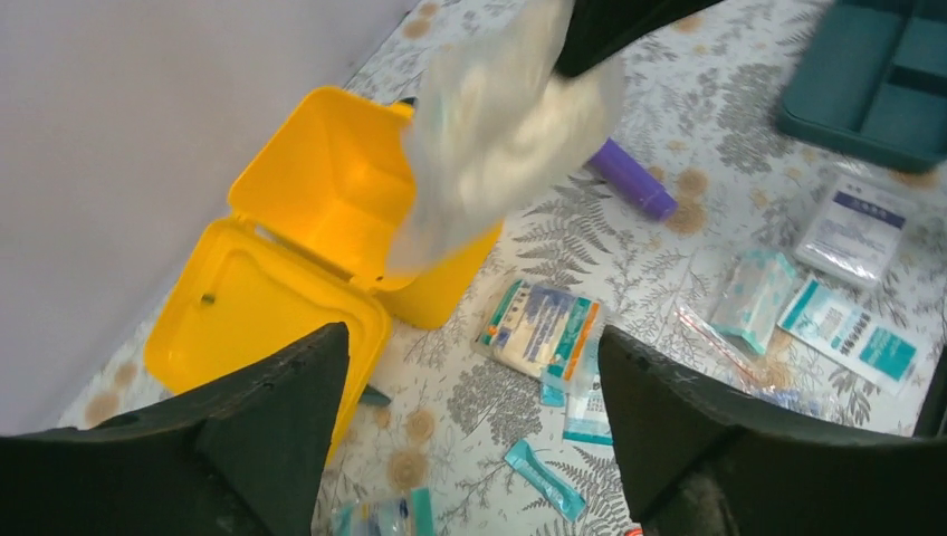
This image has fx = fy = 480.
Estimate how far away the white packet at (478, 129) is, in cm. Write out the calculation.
Real size ≈ 6.3 cm
Opposite edges: (431, 60), (527, 200)
Apparent size = √((527 - 431)² + (200 - 60)²) = 170 px
Distance from the camera = focal length × real size / apparent size = 480 × 6.3 / 170 = 17.8 cm
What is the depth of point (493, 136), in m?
0.164
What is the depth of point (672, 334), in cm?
44.3
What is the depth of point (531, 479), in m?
0.411
